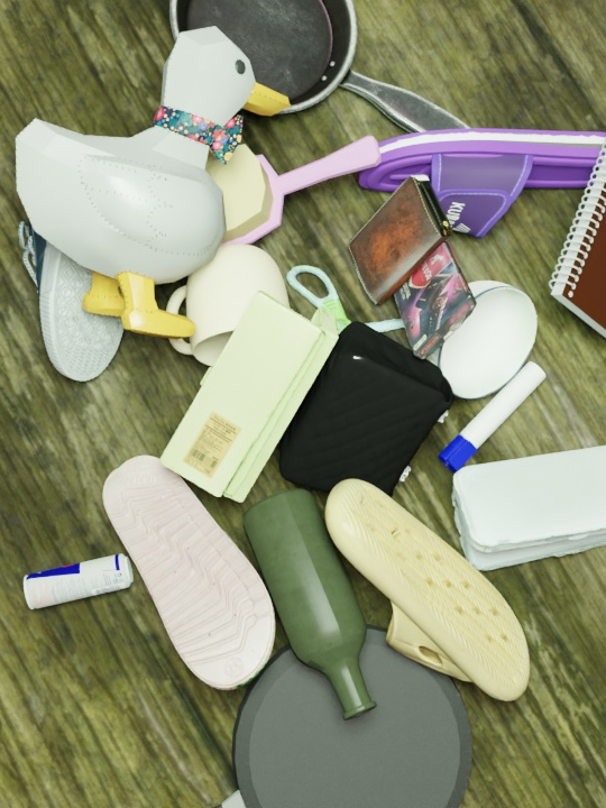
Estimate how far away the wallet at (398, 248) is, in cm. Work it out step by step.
Opposite edges: (436, 197), (360, 281)
Physical size parallel to the image plane ≈ 10.8 cm
Size in the image = √((436 − 360)² + (281 − 197)²) = 113 px
Focal length ≈ 1030 px
Distance = focal length × physical size ÷ size in the image = 1030 × 10.8 ÷ 113 = 98.4 cm
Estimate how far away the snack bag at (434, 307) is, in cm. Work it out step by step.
Opposite edges: (445, 242), (421, 358)
Physical size parallel to the image plane ≈ 11.1 cm
Size in the image = √((445 − 421)² + (358 − 242)²) = 118 px
Distance = focal length × physical size ÷ size in the image = 1030 × 11.1 ÷ 118 = 96.9 cm
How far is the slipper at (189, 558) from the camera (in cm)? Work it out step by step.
Opposite edges: (137, 457), (252, 679)
Physical size parallel to the image plane ≈ 23.2 cm
Size in the image = √((252 − 137)² + (679 − 457)²) = 250 px
Distance = focal length × physical size ÷ size in the image = 1030 × 23.2 ÷ 250 = 95.6 cm
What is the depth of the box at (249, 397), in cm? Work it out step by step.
Opposite edges: (297, 313), (196, 486)
Physical size parallel to the image plane ≈ 18.3 cm
Size in the image = √((297 − 196)² + (486 − 313)²) = 200 px
Distance = focal length × physical size ÷ size in the image = 1030 × 18.3 ÷ 200 = 94.2 cm
